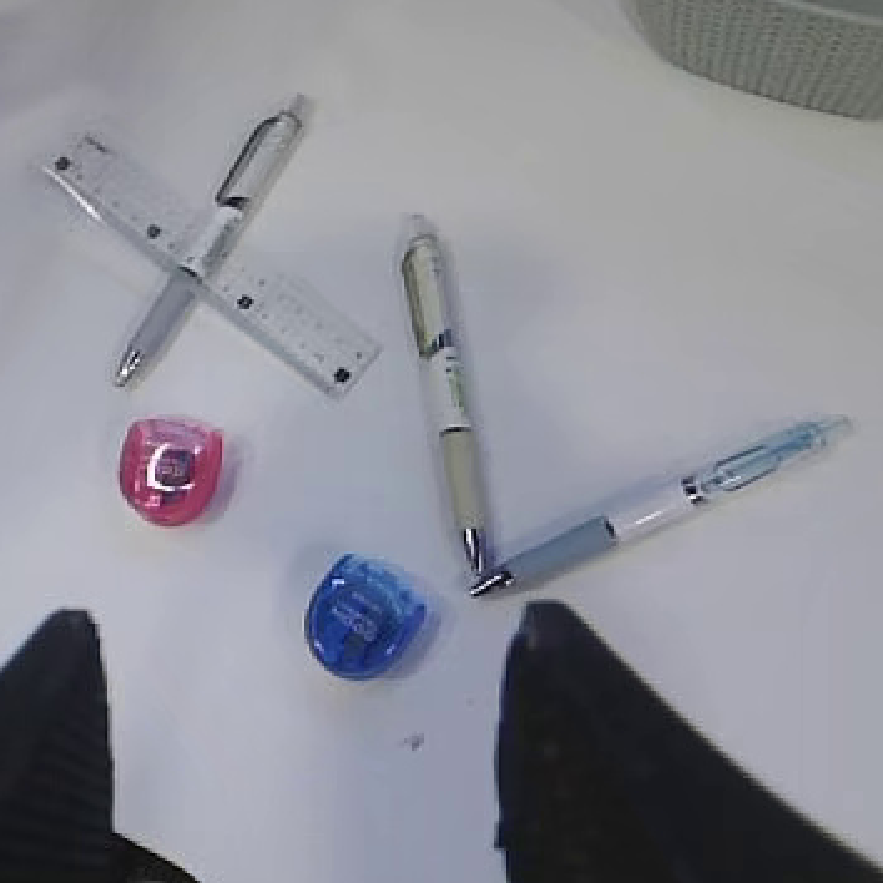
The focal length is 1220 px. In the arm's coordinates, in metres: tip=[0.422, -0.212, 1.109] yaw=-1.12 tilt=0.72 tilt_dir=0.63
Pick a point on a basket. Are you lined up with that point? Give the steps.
Basket: pixel (854, 8)
Going straight down, the gripper lands at: (427, 703)
Offset right in the picture ≈ 0.157 m
Offset up in the picture ≈ 0.227 m
Picture right, in the arm's axes = (cos(yaw), sin(yaw)) = (cos(-1.12), sin(-1.12)) = (0.436, -0.900)
Picture up, in the arm's axes = (-sin(yaw), cos(yaw)) = (0.900, 0.436)
Move = offset right × picture right + offset up × picture up = 0.157 × (0.436, -0.900) + 0.227 × (0.900, 0.436) = (0.273, -0.042) m
New position = tip + move = (0.422, -0.212) + (0.273, -0.042) = (0.695, -0.254) m
Distance to move = √(0.273² + (-0.042)²) = 0.276 m
Lined up (within 0.02 m)? 0.276 ≥ 0.02, so no
